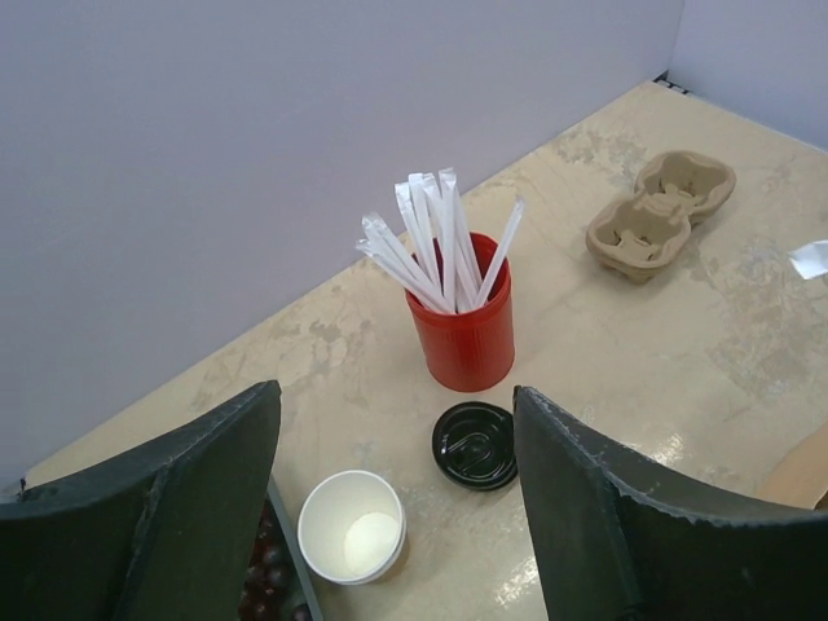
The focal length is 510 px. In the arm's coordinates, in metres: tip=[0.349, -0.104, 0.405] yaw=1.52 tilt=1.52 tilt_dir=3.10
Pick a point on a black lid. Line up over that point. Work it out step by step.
Black lid: at (472, 440)
Going straight down, the gripper lands at: (494, 607)
Offset right in the image ~ -0.005 m
Offset up in the image ~ 0.146 m
Image right, in the arm's axes = (cos(yaw), sin(yaw)) = (cos(1.52), sin(1.52)) = (0.051, 0.999)
Image up, in the arm's axes = (-sin(yaw), cos(yaw)) = (-0.999, 0.051)
Move = offset right * image right + offset up * image up = -0.005 * (0.051, 0.999) + 0.146 * (-0.999, 0.051) = (-0.146, 0.002) m
Target = tip + move = (0.349, -0.104) + (-0.146, 0.002) = (0.203, -0.102) m
Length of the move = sqrt((-0.146)**2 + 0.002**2) = 0.146 m
Lined up already (within 0.02 m)? 0.146 >= 0.02, so no
